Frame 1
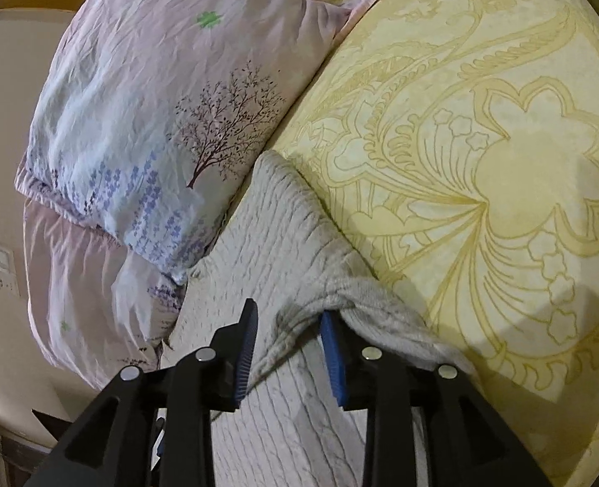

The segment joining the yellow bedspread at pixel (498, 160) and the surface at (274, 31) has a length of 228mm.
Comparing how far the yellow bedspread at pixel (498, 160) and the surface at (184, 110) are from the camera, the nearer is the yellow bedspread at pixel (498, 160).
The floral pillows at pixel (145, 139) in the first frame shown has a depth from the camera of 212mm.
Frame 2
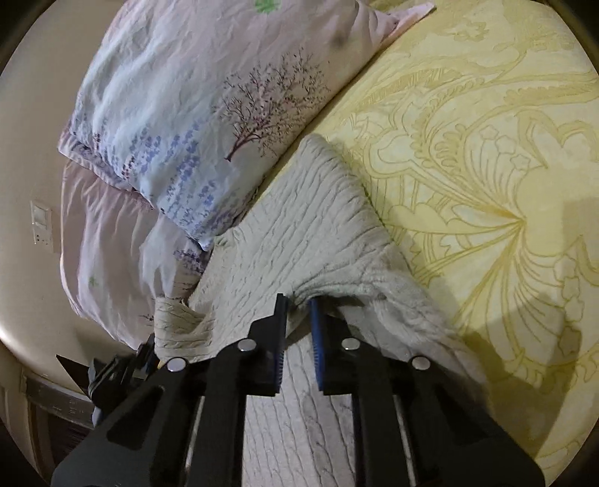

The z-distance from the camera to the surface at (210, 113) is 197mm.
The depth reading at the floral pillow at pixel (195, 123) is 203mm.
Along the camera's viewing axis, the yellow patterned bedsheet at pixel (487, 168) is 82mm out.
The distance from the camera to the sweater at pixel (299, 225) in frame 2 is 168mm.
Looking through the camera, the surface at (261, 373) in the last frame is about 70mm away.
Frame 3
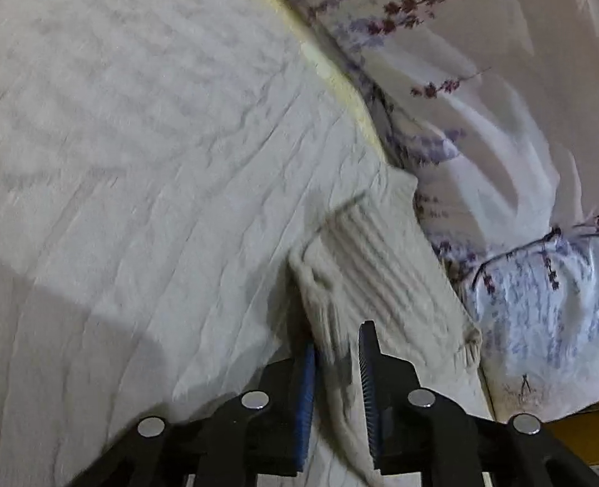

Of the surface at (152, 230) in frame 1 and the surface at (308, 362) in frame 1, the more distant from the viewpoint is the surface at (152, 230) in frame 1.
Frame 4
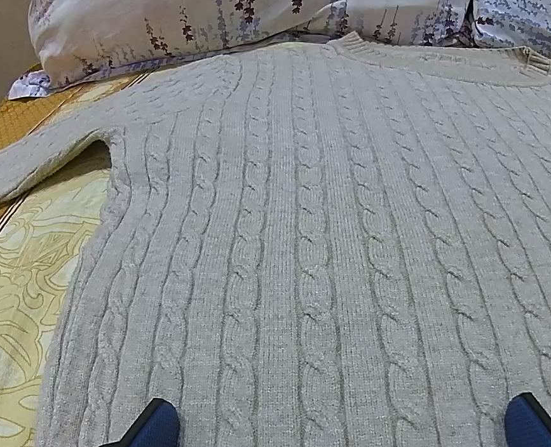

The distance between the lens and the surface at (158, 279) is 161mm.
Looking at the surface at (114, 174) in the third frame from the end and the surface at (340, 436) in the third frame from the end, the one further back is the surface at (114, 174) in the third frame from the end.
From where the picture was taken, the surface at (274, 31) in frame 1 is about 185mm away.
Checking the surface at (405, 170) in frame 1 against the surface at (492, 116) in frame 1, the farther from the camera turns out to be the surface at (405, 170) in frame 1.
